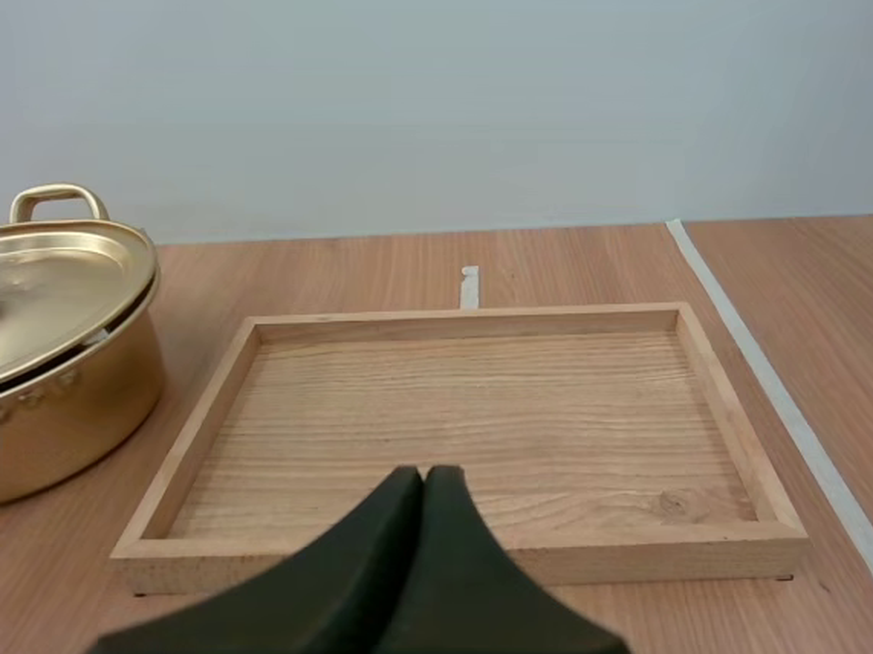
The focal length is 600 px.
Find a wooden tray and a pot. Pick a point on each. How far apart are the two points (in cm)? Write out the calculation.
Wooden tray: at (597, 427), depth ≈ 28.7 cm
Pot: at (80, 280), depth ≈ 29.5 cm
Difference across the image ≈ 26.8 cm
Depth difference = 29.5 - 28.7 = 0.8 cm
Distance = √(difference across the image² + depth difference²) = √(26.8² + 0.8²) = 26.8 cm
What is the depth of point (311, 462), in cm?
27.5
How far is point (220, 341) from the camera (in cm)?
37.1
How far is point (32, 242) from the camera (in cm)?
33.0
